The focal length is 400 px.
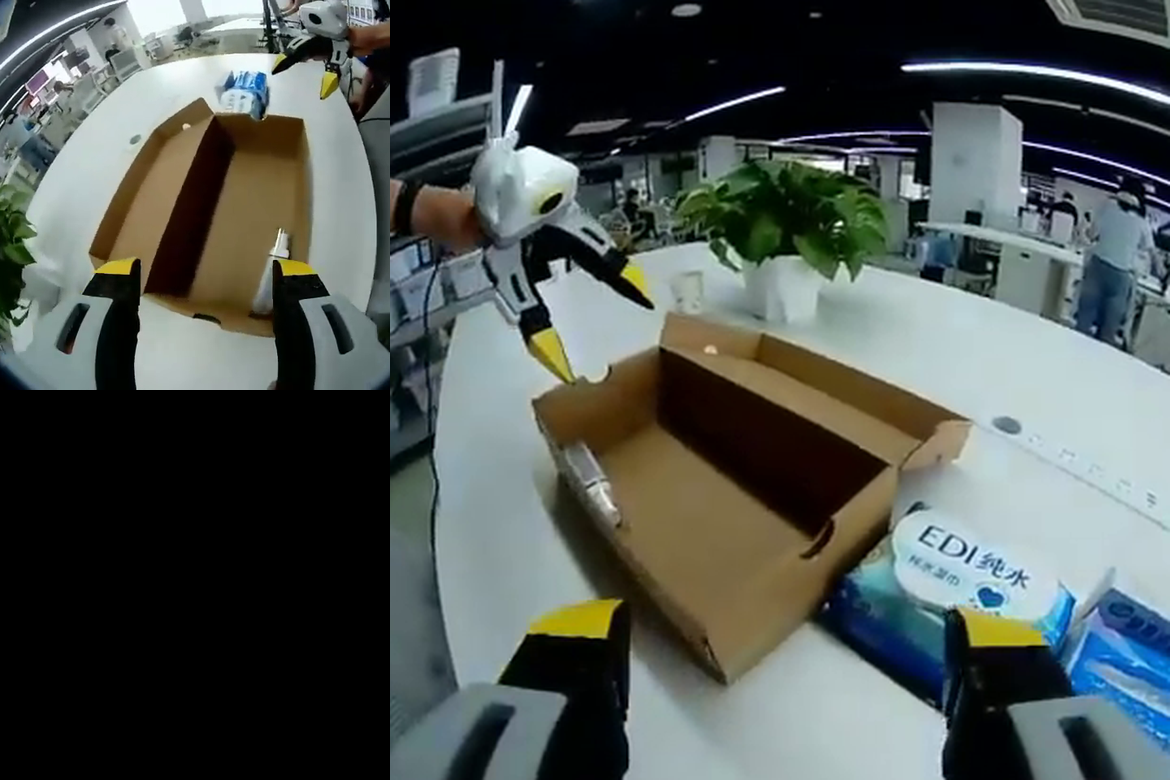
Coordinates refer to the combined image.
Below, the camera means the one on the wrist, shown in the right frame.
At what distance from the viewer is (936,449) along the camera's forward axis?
282mm

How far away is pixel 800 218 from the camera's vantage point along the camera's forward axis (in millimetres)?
620

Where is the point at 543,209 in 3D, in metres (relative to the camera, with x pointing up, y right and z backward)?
(0.137, -0.172, -0.236)

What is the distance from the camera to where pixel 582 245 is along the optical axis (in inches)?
11.83

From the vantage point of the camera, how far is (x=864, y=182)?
2.032 feet

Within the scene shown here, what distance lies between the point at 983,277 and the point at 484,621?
4404mm

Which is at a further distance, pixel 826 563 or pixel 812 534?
pixel 812 534

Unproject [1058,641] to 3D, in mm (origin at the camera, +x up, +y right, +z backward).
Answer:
(-141, 162, -154)

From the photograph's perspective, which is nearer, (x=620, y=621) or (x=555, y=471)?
(x=620, y=621)

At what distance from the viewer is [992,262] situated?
3.656 m

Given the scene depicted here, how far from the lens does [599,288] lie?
1.093 meters

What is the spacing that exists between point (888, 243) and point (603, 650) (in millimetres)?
675

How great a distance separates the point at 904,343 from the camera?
647 millimetres

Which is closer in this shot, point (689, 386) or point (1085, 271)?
point (689, 386)

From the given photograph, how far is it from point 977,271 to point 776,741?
4415 mm

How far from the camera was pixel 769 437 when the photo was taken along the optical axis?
0.321m

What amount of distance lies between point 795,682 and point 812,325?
1.989ft
